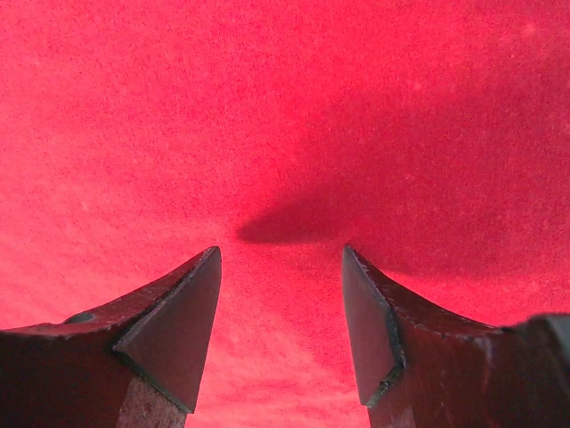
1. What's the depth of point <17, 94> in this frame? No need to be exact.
Approximately 15 cm.
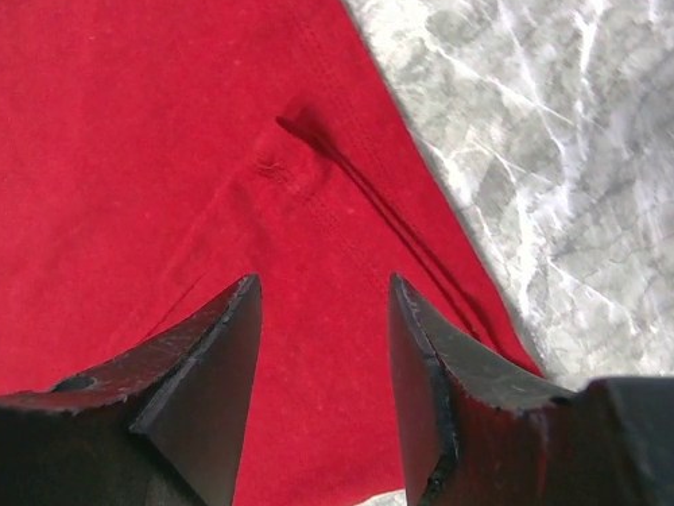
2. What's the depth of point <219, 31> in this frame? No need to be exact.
Approximately 24 cm.
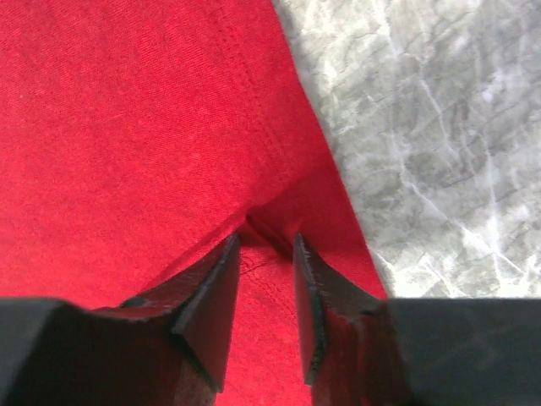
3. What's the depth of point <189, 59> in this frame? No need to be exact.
Approximately 13 cm.
